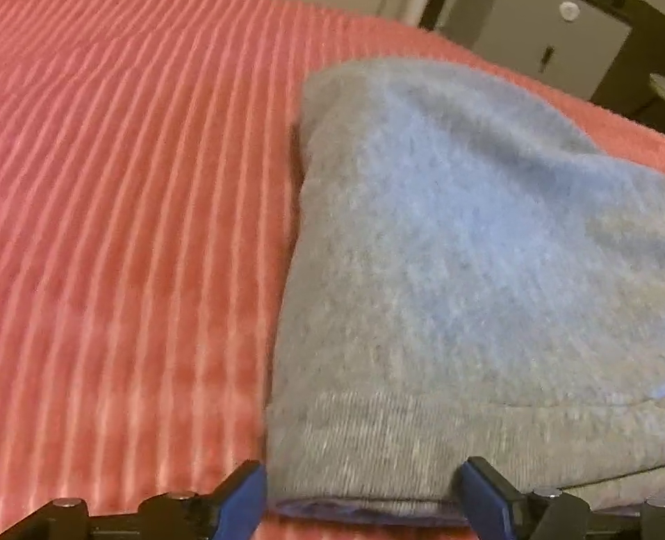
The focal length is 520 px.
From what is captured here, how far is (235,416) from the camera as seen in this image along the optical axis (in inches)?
6.90

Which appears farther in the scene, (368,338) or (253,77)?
(253,77)

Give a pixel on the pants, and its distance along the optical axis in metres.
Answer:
(498, 275), 0.209 metres

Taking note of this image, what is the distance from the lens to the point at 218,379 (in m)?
0.184

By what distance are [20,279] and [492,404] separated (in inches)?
7.38

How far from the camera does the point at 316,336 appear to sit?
6.66 inches

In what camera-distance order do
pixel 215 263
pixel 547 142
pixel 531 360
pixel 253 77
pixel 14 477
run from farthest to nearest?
pixel 253 77 > pixel 547 142 > pixel 215 263 > pixel 531 360 > pixel 14 477

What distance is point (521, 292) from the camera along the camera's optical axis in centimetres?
20.8

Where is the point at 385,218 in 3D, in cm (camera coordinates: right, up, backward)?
(2.0, 2.0, -20.1)

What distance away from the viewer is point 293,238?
240 mm

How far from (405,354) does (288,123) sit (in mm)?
188

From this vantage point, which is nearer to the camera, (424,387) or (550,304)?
(424,387)

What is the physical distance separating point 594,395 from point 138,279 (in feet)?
0.596

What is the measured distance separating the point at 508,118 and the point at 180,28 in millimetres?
259

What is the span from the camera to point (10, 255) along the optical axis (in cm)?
19.6

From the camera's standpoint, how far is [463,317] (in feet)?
0.610

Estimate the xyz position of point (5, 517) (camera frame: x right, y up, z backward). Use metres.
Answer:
(-0.106, -0.073, -0.129)

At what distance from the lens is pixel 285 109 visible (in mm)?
317
